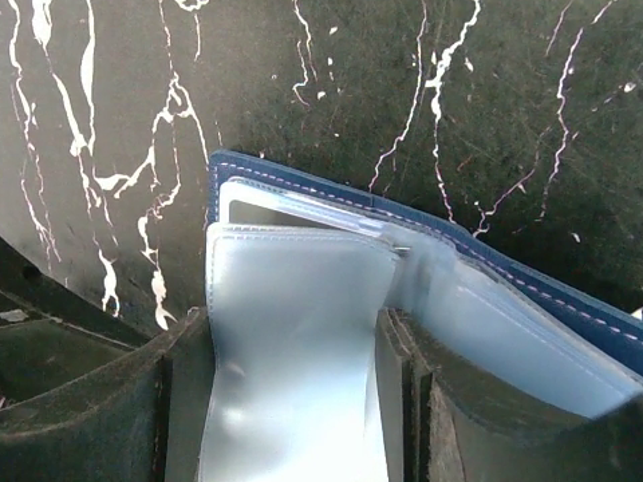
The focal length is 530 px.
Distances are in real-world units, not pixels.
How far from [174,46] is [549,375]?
14.2cm

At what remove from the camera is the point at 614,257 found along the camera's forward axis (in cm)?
11.7

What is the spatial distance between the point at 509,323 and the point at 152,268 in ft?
0.49

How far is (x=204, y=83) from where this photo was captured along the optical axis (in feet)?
0.54

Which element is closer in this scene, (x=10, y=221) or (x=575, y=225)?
(x=575, y=225)

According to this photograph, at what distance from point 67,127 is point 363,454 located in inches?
6.69

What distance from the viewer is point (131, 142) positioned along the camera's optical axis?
0.642 ft

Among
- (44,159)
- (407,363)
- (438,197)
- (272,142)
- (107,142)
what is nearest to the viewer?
(407,363)

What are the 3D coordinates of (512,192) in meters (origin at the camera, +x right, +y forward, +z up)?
(0.045, 0.125, 0.012)

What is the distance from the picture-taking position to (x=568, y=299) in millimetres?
115

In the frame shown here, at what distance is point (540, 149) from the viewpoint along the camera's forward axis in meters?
0.12

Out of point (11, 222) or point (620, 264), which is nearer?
point (620, 264)

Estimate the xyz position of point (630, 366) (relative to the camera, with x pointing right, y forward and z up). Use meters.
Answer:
(0.065, 0.109, -0.027)

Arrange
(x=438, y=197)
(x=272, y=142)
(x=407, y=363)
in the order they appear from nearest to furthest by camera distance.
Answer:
(x=407, y=363) → (x=438, y=197) → (x=272, y=142)

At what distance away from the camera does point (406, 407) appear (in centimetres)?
10.4

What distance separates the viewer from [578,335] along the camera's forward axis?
4.44 inches

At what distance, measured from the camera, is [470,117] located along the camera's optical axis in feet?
0.41

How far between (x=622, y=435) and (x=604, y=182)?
88 millimetres

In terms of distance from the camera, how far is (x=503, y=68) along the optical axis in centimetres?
11.7

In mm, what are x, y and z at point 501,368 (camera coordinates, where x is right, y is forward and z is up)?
(43, 123, -30)

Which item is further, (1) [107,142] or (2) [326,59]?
(1) [107,142]

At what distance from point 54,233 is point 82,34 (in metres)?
0.10
